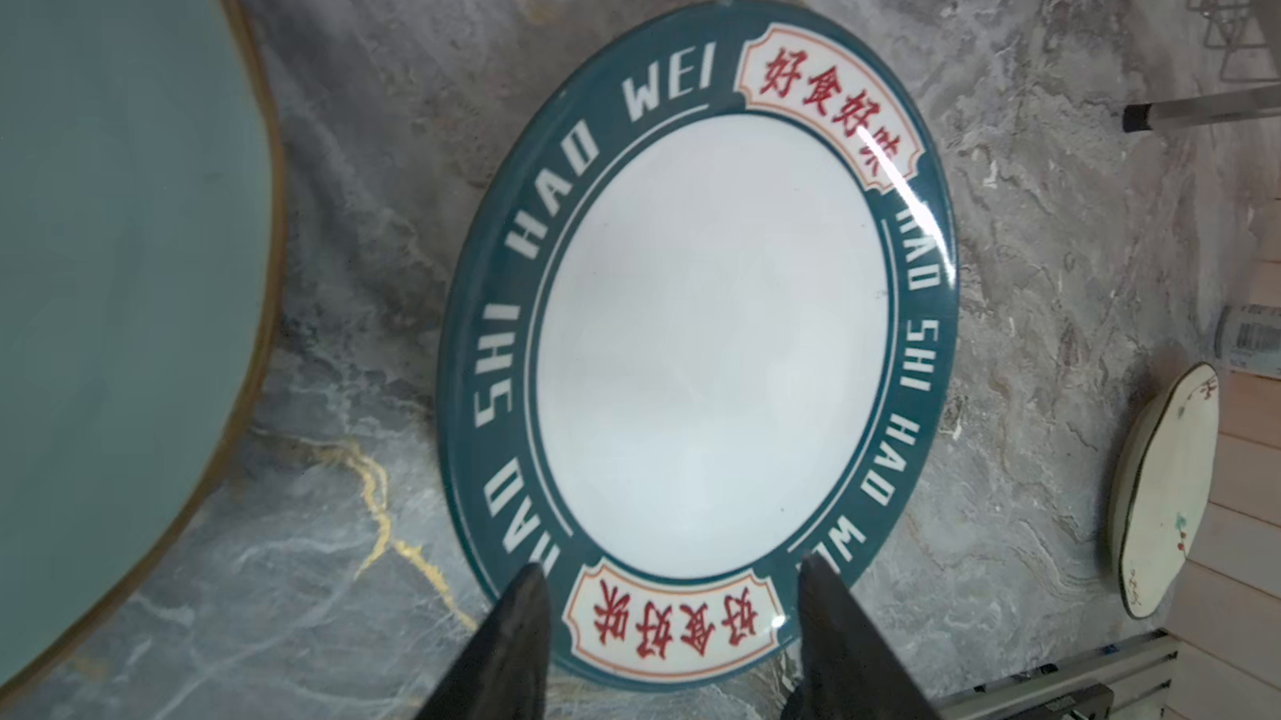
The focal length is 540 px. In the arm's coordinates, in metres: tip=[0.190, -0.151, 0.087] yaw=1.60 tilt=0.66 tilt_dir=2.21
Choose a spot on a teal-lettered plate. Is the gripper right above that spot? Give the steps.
Teal-lettered plate: pixel (697, 352)
Going straight down, the gripper lands at: (544, 458)
Offset right in the picture ≈ 0.057 m
Offset up in the picture ≈ 0.018 m
Picture right, in the arm's axes = (cos(yaw), sin(yaw)) = (cos(1.60), sin(1.60)) = (-0.029, 1.000)
Picture up, in the arm's axes = (-sin(yaw), cos(yaw)) = (-1.000, -0.029)
Move = offset right × picture right + offset up × picture up = 0.057 × (-0.029, 1.000) + 0.018 × (-1.000, -0.029) = (-0.020, 0.056) m
Target = tip + move = (0.190, -0.151) + (-0.020, 0.056) = (0.170, -0.095) m
Distance to move = √((-0.020)² + 0.056²) = 0.059 m
Lined up (within 0.02 m)? 0.059 ≥ 0.02, so no
